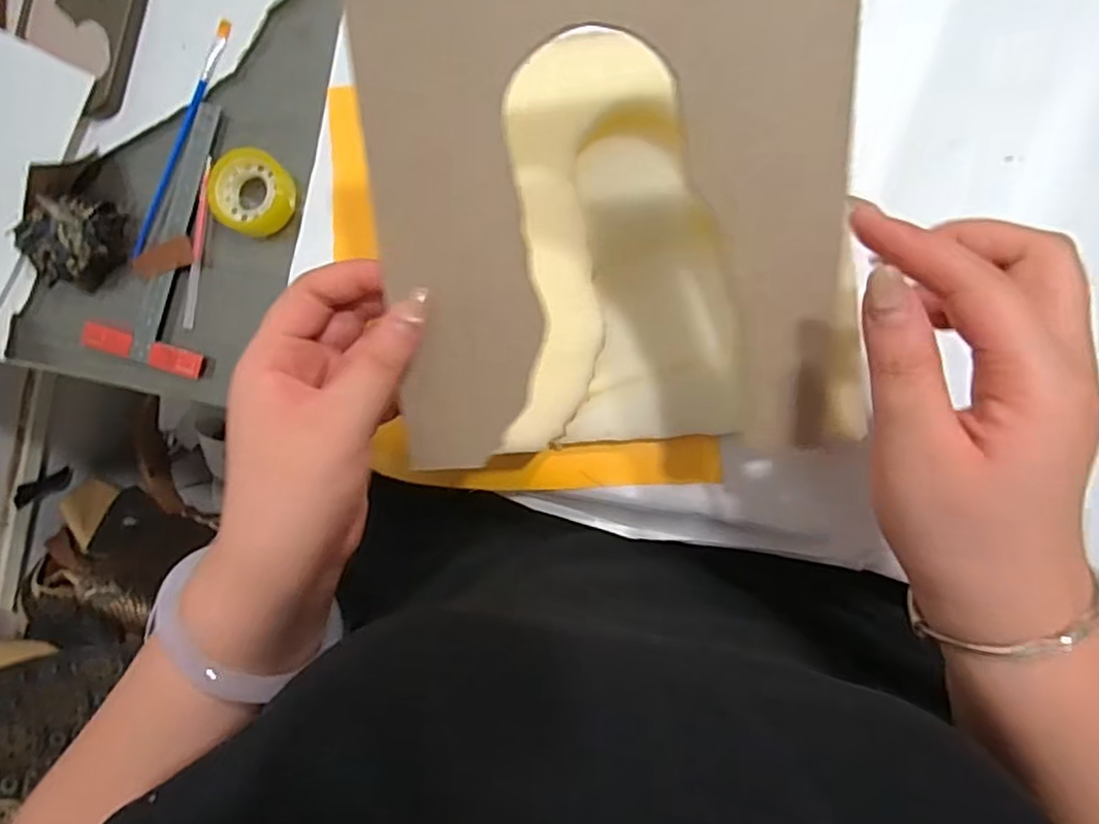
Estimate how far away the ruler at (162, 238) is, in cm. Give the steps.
Edge pixels: (206, 104), (189, 380)
Real span parallel to the image plane ≈ 17.6 cm
Apparent span = √((206 − 189)² + (380 − 104)²) = 277 px
Focal length ≈ 660 px
Depth = focal length × real span / apparent span = 660 × 17.6 / 277 = 41.9 cm
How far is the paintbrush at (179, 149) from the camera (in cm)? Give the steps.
Edge pixels: (227, 20), (136, 258)
Real span parallel to the image plane ≈ 16.4 cm
Apparent span = √((227 − 136)² + (258 − 20)²) = 255 px
Depth = focal length × real span / apparent span = 660 × 16.4 / 255 = 42.4 cm
